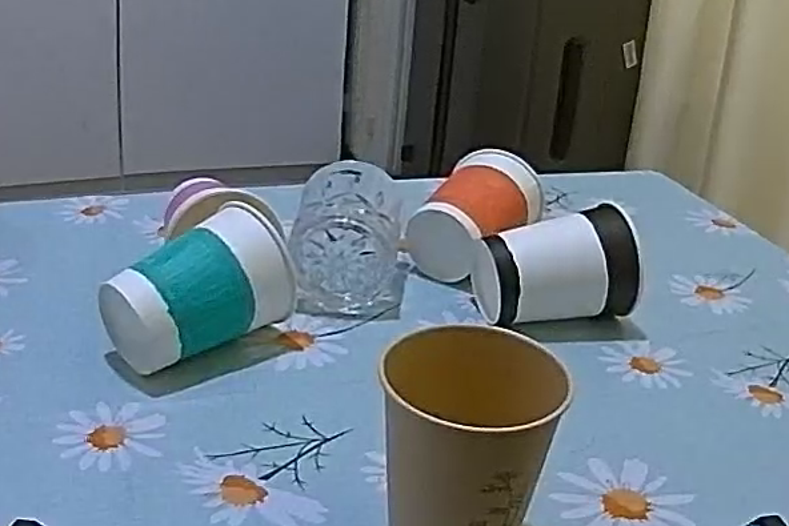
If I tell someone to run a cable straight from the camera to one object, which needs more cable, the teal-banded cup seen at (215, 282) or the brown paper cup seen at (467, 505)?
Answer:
the teal-banded cup
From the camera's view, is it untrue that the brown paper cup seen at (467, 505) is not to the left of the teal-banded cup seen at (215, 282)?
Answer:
no
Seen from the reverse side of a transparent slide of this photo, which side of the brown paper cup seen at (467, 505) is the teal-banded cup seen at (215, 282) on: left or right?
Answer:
right
